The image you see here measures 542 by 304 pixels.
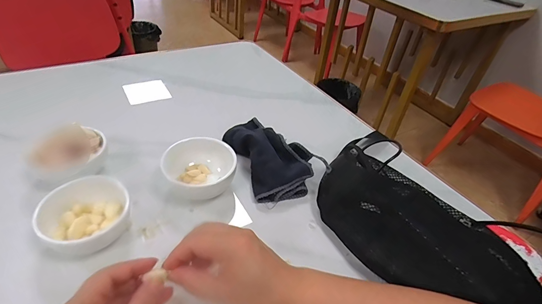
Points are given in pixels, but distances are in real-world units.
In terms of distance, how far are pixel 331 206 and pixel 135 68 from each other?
0.525 meters

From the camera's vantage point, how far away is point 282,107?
2.016 feet

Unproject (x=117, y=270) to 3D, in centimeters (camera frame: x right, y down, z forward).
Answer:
(-12.6, 9.8, 25.6)

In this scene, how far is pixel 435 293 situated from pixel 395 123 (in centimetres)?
134.8

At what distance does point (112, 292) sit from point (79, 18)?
105.4 cm

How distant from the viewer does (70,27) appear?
1006 millimetres

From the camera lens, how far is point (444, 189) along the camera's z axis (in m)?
0.485

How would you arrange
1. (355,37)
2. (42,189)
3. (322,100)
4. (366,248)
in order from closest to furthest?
(366,248)
(42,189)
(322,100)
(355,37)

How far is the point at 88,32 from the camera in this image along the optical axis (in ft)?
3.420

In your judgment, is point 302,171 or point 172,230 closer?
point 172,230

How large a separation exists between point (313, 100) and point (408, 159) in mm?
218

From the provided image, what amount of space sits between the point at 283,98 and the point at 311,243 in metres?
0.333

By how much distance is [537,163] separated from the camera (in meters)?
1.811

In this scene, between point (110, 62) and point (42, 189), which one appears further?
point (110, 62)

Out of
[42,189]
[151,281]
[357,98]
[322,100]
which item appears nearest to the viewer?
[151,281]

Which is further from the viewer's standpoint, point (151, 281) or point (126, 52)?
point (126, 52)

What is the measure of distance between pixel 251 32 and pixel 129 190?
2.589m

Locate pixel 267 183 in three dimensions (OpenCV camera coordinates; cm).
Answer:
(-0.4, 4.3, 42.1)

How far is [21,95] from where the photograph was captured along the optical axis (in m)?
0.554

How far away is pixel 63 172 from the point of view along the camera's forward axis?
0.405 metres

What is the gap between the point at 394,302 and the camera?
0.276 m

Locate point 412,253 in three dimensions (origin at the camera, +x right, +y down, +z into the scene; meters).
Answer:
(0.152, 0.109, 0.334)

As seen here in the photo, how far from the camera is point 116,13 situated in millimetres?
1200
